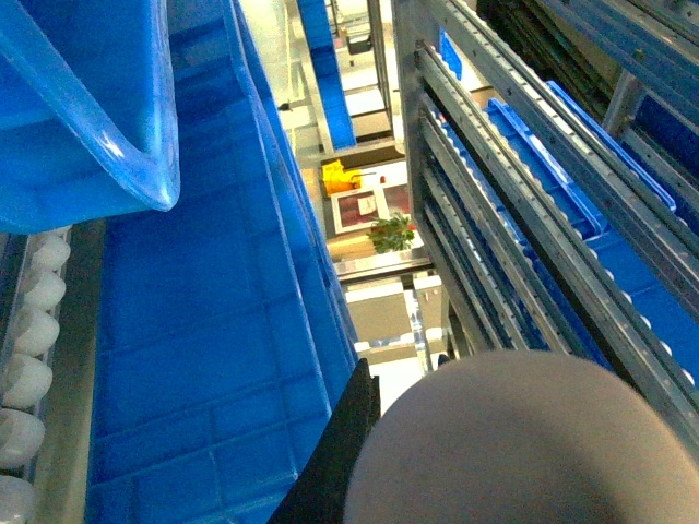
Between the surface at (34, 64) and the surface at (567, 139), the object deeper in the scene is the surface at (567, 139).
From the camera's viewpoint, the farther of the surface at (506, 134) and the surface at (571, 163) is the surface at (506, 134).
In camera coordinates, the surface at (107, 503) has a depth of 27.8 cm.
In this image, the depth of the surface at (619, 43) is roughly 39.6 cm.
The straight-line distance between the surface at (506, 134) and the surface at (187, 299) is 87.4 cm.
The vector from the surface at (619, 43) to the surface at (107, 503) has a length of 54.4 cm.
The estimated depth of the surface at (187, 299) from the camera is 35.9 cm.
